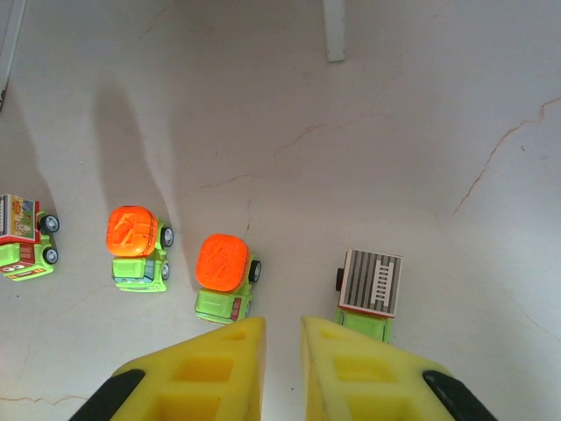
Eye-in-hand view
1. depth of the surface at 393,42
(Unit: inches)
~9.2 in
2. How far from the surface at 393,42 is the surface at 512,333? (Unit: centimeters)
~19.3 cm
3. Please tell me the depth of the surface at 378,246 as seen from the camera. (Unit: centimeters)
~20.1 cm
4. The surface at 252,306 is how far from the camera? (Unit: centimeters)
~20.5 cm
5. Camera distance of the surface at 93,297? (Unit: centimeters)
~22.5 cm
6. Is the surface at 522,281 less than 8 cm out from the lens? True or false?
False
